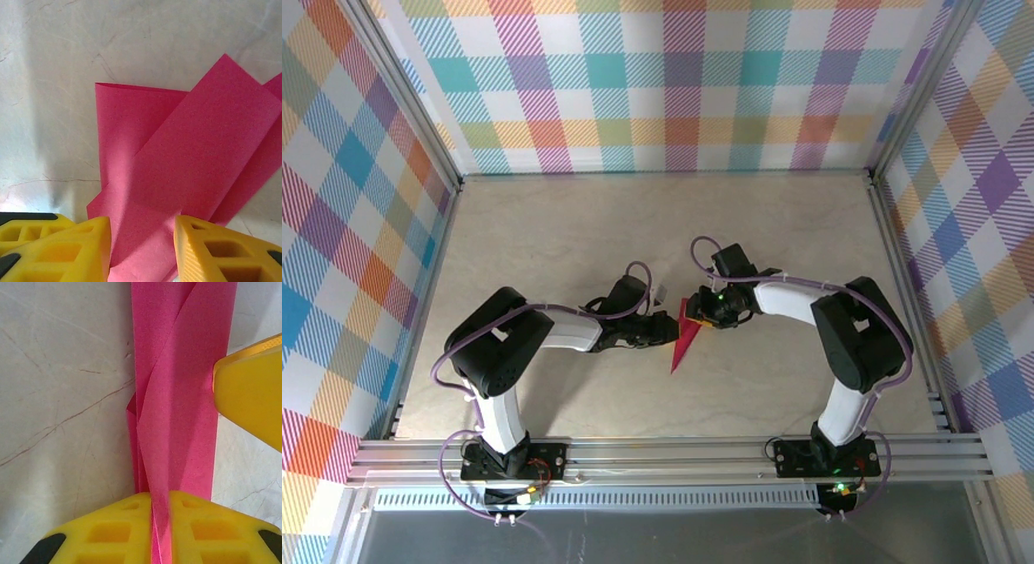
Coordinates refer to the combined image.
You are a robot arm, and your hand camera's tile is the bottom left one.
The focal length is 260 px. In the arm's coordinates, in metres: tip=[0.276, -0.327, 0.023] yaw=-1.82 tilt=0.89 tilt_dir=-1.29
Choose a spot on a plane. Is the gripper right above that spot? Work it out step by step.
Plane: pixel (178, 380)
Spot straight below the gripper: (145, 499)
Offset right in the picture ≈ 0.011 m
Offset up in the picture ≈ 0.044 m
Picture right, in the arm's axes = (cos(yaw), sin(yaw)) = (cos(-1.82), sin(-1.82)) = (-0.247, -0.969)
Picture up, in the arm's axes = (-sin(yaw), cos(yaw)) = (0.969, -0.247)
Move = offset right × picture right + offset up × picture up = 0.011 × (-0.247, -0.969) + 0.044 × (0.969, -0.247) = (0.040, -0.022) m
Goal = tip + move = (0.276, -0.327) + (0.040, -0.022) = (0.316, -0.349) m
Length of the move = √(0.040² + (-0.022)²) = 0.046 m
Lined up (within 0.02 m)? 0.046 ≥ 0.02, so no
